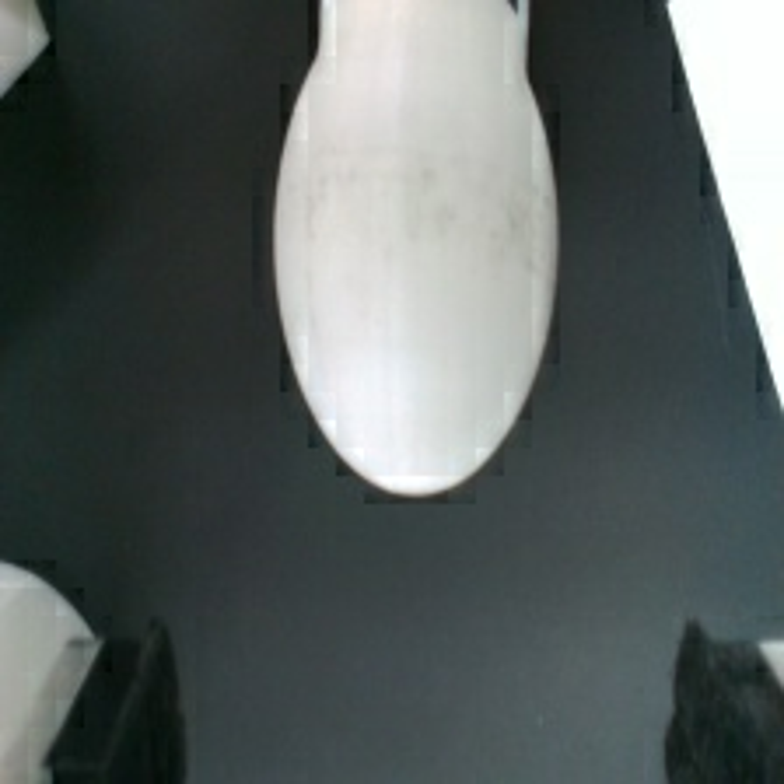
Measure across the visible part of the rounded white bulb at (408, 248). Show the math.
Real span ≈ 5.5 cm
Opposite edges: (274, 248), (558, 248)
Span in the image = 558 - 274 = 284 px
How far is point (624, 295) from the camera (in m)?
0.15
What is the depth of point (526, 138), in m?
0.10
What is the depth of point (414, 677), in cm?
16.0
